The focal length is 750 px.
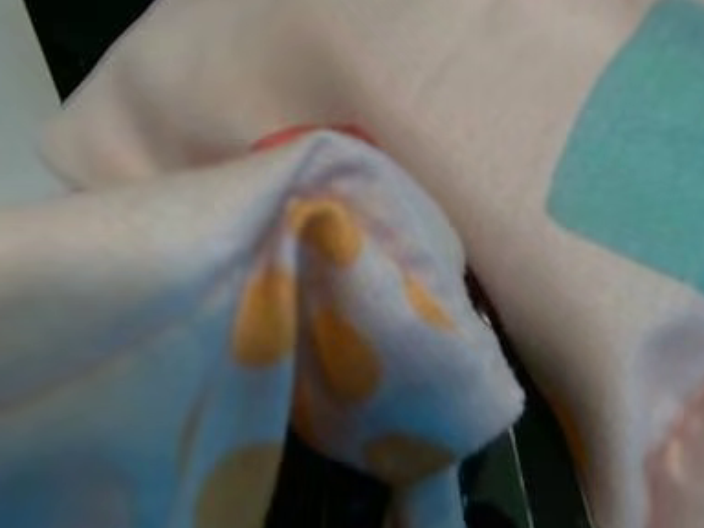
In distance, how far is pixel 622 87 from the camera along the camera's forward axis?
93 millimetres

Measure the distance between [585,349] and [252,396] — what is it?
0.035 metres

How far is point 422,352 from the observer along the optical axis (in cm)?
6.1

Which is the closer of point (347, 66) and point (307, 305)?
point (307, 305)

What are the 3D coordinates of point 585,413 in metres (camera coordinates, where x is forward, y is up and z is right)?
(0.077, -0.015, 0.023)

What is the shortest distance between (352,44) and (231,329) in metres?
0.057

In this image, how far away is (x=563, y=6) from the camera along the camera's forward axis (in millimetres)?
101

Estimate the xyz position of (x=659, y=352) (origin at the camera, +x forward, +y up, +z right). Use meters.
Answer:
(0.080, -0.009, 0.032)

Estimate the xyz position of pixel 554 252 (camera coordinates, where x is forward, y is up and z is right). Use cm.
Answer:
(8.1, 0.1, 2.2)

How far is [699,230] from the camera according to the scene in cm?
8.6

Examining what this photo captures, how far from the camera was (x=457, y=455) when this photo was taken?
65 millimetres

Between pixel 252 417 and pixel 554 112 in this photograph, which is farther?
pixel 554 112

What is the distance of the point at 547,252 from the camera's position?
8.1 centimetres

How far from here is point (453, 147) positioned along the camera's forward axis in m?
0.089

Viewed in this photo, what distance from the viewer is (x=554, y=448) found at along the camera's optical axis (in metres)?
0.072

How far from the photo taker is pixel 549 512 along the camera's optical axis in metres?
0.069

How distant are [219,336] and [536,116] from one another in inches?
2.00

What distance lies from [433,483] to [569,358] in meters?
0.022

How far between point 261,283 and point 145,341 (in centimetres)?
1.0

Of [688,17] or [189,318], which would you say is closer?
[189,318]
